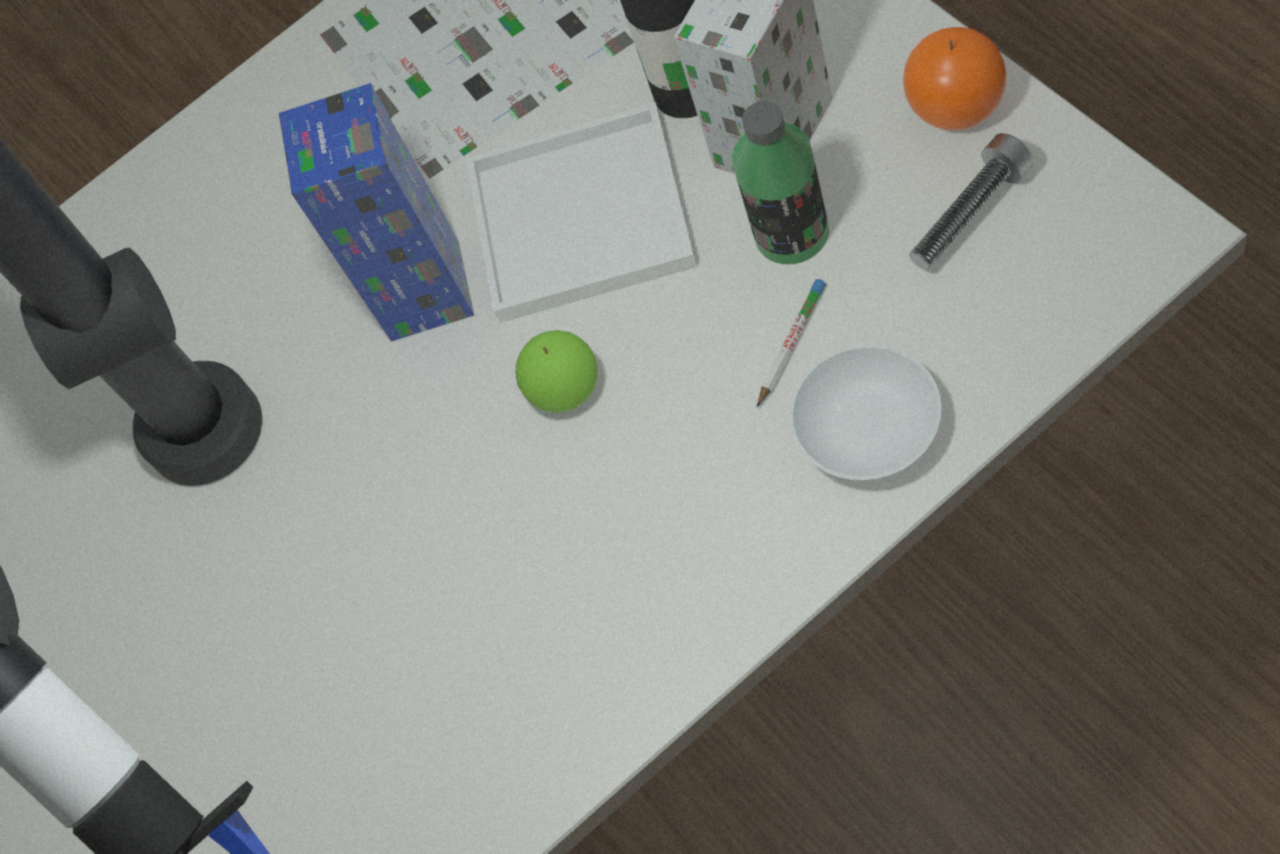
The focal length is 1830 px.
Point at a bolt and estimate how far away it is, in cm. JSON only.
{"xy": [996, 170], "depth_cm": 141.9}
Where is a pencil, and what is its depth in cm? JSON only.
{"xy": [791, 339], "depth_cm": 141.2}
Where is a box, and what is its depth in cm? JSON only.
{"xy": [752, 66], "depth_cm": 134.6}
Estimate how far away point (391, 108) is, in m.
1.612
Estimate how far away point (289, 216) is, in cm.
158.3
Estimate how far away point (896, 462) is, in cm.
134.4
